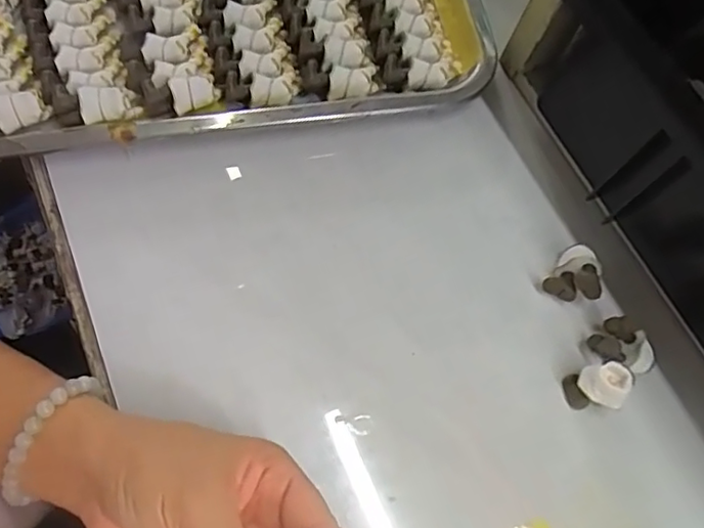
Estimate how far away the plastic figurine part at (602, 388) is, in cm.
29.6
